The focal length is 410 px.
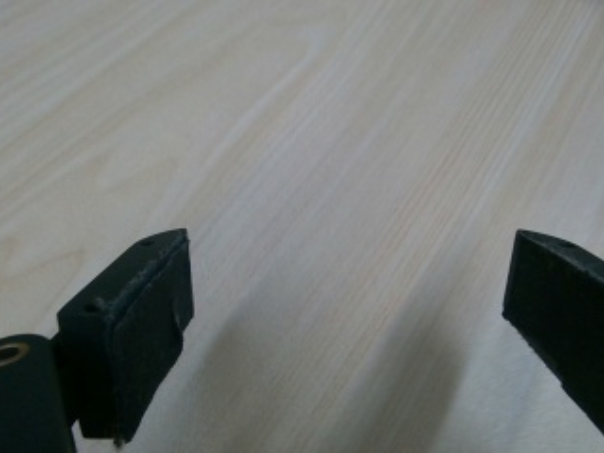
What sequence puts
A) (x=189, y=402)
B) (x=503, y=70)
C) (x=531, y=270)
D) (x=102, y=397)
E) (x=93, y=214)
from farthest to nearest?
(x=503, y=70)
(x=93, y=214)
(x=189, y=402)
(x=531, y=270)
(x=102, y=397)

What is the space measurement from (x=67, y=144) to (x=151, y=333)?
10.3cm

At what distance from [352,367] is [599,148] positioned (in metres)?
0.12

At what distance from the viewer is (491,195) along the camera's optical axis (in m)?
0.14

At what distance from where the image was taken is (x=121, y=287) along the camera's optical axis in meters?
0.07

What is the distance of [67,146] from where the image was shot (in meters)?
0.15

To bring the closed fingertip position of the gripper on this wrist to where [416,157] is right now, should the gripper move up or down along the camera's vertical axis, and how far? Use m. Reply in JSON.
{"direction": "up", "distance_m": 0.032}

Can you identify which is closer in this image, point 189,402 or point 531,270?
point 531,270

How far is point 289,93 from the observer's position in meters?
0.16

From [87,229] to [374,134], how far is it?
10.2cm

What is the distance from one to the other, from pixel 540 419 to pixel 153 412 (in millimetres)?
103

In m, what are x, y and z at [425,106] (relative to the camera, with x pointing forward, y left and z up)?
(0.155, -0.047, 0.046)

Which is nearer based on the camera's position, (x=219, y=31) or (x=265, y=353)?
(x=265, y=353)

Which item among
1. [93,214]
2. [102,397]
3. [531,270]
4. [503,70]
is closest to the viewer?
[102,397]

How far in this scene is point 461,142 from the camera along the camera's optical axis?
0.15 metres

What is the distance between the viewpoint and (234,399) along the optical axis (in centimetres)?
11.0

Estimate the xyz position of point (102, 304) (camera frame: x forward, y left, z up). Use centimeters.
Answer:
(6.5, 3.1, -1.2)

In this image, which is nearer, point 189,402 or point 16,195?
point 189,402

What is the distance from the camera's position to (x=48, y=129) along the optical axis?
0.15 meters

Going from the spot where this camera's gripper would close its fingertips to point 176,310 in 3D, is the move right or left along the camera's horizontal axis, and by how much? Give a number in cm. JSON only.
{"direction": "left", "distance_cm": 3.9}

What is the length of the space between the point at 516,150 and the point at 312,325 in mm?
97

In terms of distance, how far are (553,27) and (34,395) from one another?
0.719ft

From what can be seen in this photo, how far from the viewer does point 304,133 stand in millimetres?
149

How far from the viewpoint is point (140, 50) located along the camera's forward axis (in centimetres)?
16.9

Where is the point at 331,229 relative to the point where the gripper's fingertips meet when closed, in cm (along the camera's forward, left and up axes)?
(1.8, 0.3, 0.7)

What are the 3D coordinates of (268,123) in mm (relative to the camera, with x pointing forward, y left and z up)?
(151, 12, 38)

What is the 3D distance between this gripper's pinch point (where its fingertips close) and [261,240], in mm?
31
